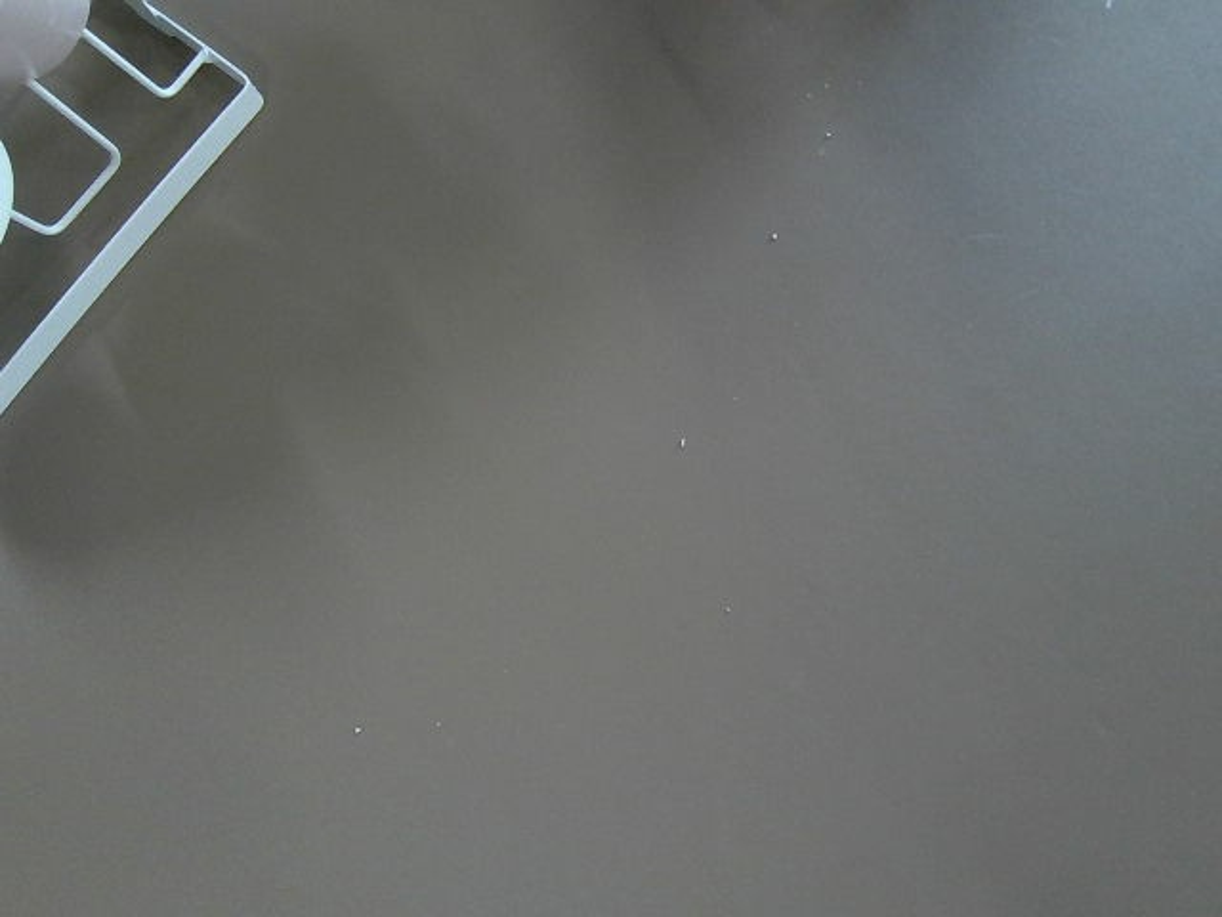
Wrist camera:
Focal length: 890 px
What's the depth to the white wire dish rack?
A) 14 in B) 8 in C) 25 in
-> A
